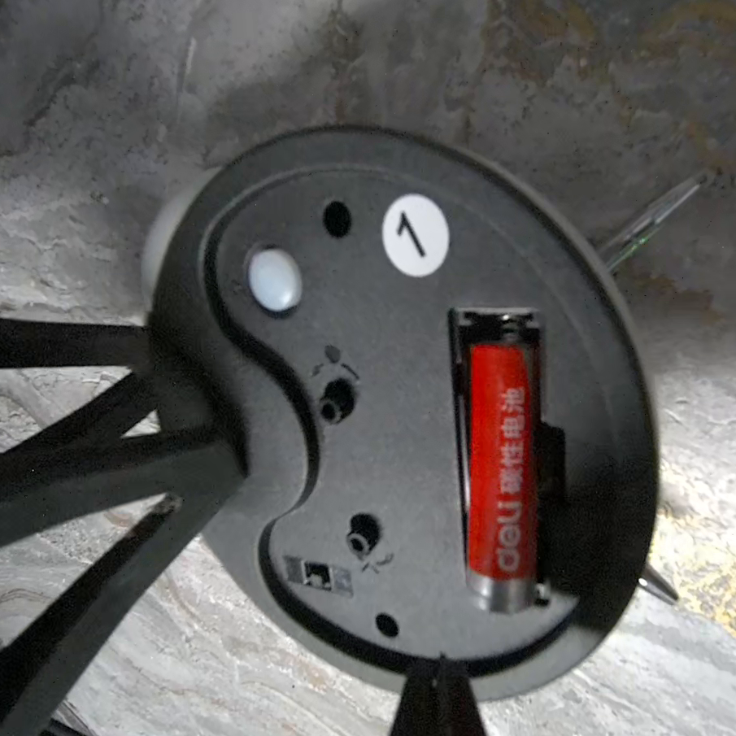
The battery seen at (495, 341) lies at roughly 9.5 centimeters from the camera.
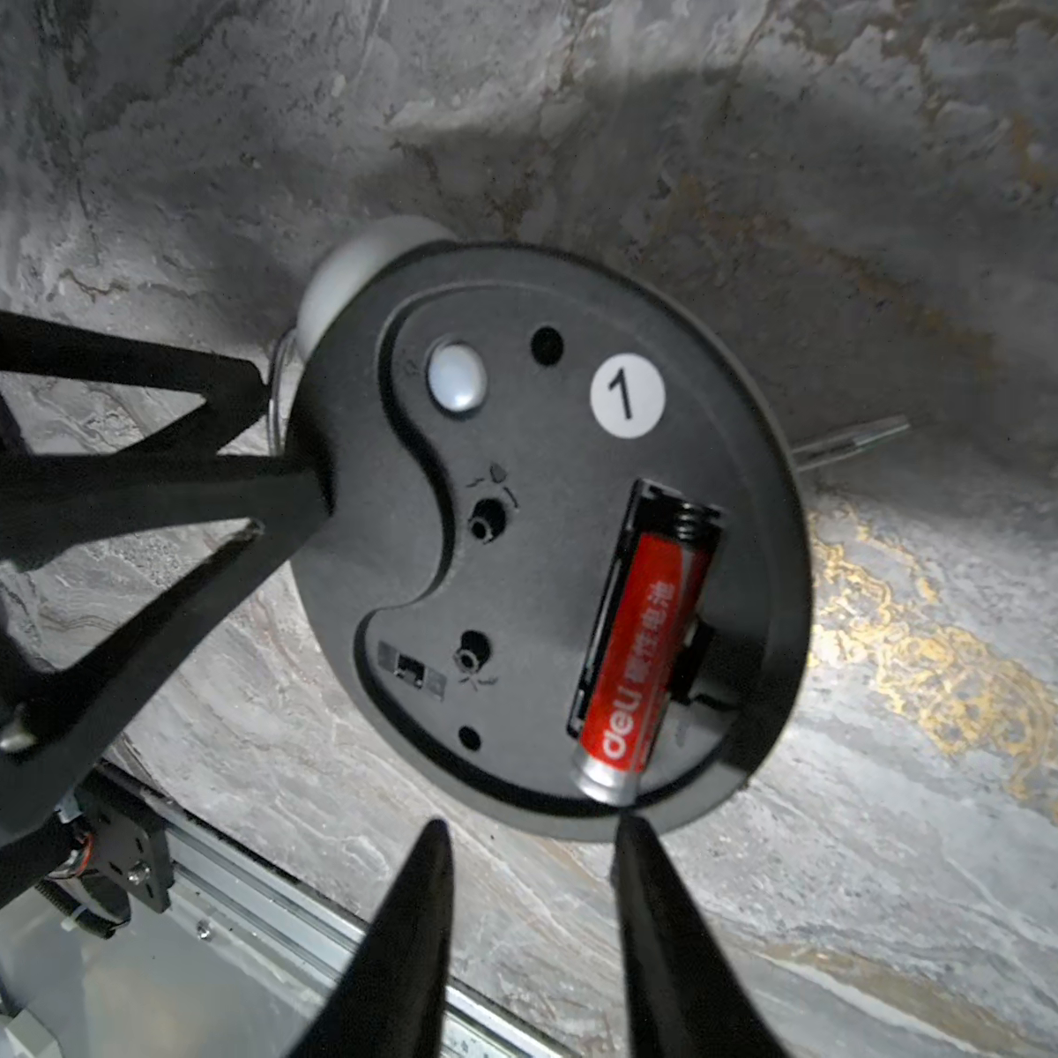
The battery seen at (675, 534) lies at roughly 10.1 centimeters from the camera.
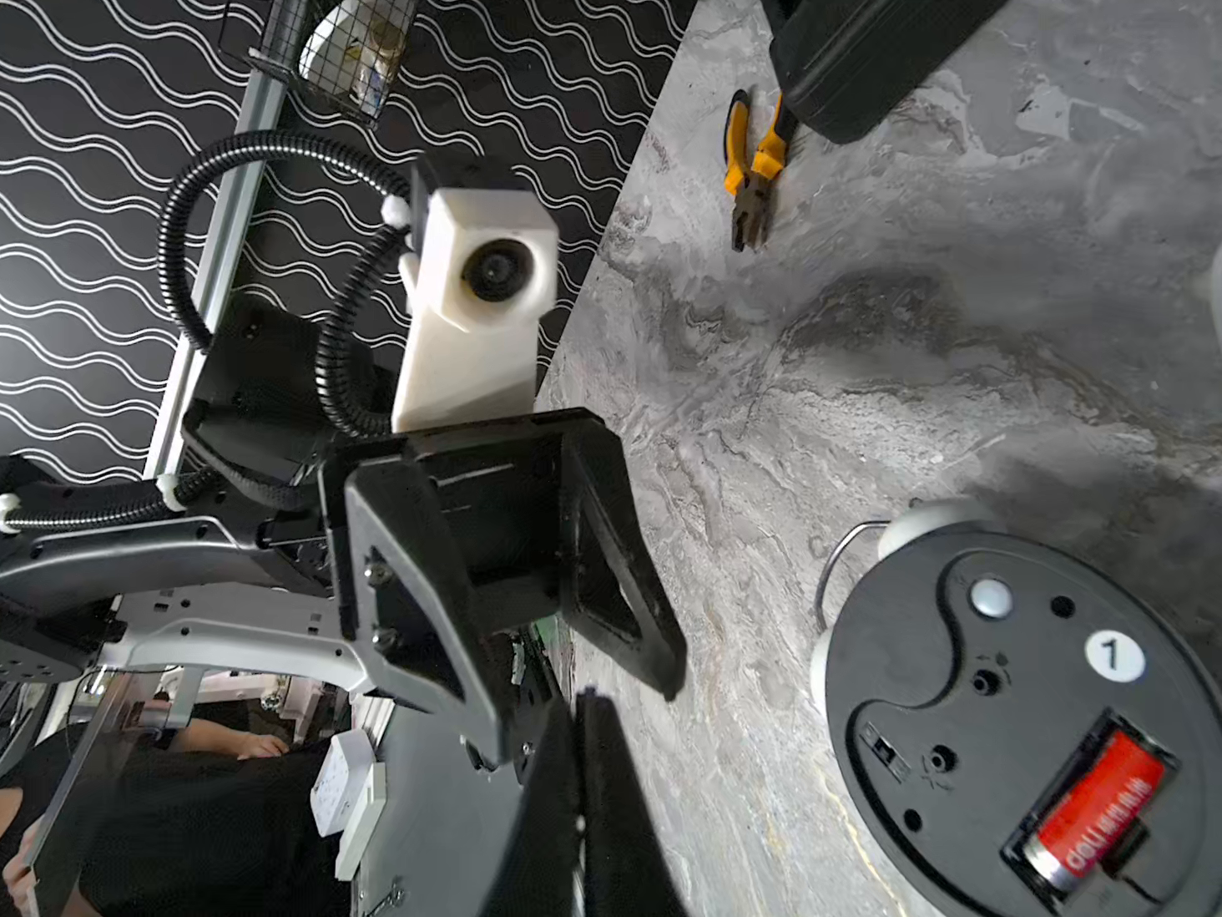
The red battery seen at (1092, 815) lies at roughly 16.1 centimeters from the camera.
